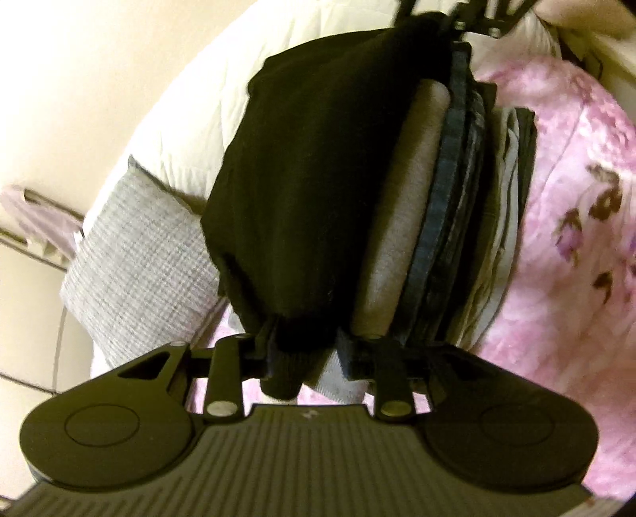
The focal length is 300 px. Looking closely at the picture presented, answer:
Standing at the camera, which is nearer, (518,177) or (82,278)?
(518,177)

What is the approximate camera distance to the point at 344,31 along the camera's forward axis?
31.8cm

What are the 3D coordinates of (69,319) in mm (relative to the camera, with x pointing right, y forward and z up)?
(-1429, 1276, -395)

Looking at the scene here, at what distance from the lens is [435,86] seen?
0.550ft

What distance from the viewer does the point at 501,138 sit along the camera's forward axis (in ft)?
0.759

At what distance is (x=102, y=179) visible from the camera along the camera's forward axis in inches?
29.75

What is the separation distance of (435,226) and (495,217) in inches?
4.13

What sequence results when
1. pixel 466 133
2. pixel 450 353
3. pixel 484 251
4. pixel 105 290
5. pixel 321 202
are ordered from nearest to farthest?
pixel 450 353, pixel 321 202, pixel 466 133, pixel 484 251, pixel 105 290

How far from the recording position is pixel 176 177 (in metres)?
0.573

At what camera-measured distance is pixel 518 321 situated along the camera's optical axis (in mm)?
237

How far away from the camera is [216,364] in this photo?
80mm

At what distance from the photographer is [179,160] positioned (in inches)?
21.20

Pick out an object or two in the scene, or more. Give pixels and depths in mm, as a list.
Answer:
- folded black garment [318, 191]: 149 mm
- taupe knit [402, 222]: 160 mm

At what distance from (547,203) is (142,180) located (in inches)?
28.32

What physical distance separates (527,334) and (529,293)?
0.041m

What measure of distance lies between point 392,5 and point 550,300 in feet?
1.308

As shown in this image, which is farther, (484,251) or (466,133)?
(484,251)

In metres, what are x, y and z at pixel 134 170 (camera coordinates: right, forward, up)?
(-0.406, 0.571, 0.185)
